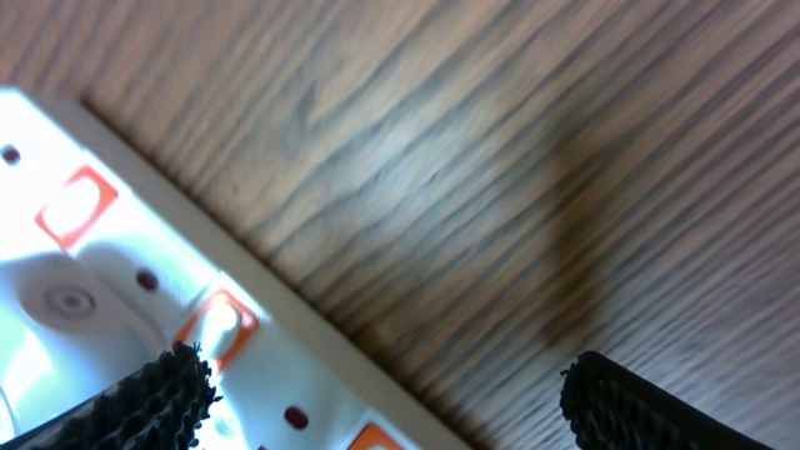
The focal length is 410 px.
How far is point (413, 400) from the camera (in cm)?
12.0
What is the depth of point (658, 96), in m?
0.097
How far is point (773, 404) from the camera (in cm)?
10.1
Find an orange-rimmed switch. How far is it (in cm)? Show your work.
Pixel: (68, 216)
Endpoints: (50, 235), (103, 177)
Apparent span = √((103 − 50)² + (235 − 177)²) = 79 px
Real span ≈ 2.1 cm
Depth = focal length × real span / apparent span = 410 × 2.1 / 79 = 10.9 cm
